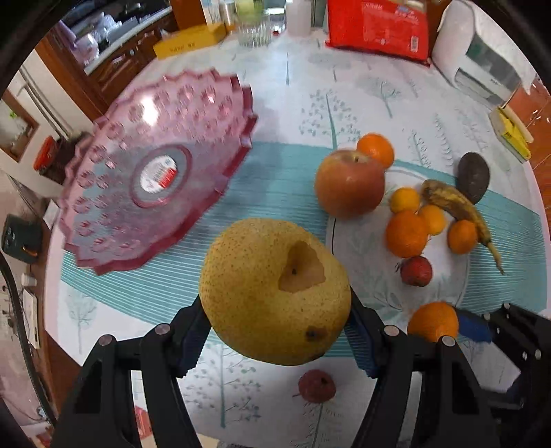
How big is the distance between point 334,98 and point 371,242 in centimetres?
21.8

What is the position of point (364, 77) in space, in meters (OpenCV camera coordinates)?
(0.163, -0.282, 0.280)

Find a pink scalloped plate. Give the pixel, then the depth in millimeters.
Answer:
(155, 165), 237 millimeters

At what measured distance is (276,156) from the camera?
231 mm

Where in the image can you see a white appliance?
(482, 58)

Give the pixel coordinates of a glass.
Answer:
[255,31]

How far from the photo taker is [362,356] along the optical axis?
6.8 cm

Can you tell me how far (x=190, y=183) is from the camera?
0.214 m

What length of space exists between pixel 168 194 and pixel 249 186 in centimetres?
9.7

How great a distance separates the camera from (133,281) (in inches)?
7.76

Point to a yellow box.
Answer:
(189, 41)

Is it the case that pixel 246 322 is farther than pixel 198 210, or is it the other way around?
pixel 198 210

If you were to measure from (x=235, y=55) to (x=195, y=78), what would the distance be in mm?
202

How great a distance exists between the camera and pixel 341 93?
26.4cm

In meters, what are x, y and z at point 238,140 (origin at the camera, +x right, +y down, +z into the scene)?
(-0.029, -0.076, 0.159)

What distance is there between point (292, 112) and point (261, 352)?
0.278m

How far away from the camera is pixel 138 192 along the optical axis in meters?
0.228

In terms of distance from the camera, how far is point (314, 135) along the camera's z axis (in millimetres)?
238

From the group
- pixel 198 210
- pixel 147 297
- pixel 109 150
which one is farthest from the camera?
pixel 109 150

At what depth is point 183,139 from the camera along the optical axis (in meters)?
0.243

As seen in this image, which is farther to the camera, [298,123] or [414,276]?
[298,123]

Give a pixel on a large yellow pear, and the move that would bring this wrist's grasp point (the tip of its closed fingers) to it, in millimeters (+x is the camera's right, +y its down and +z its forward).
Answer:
[275,293], offset (1, -15, -61)

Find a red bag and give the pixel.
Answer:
(378, 24)
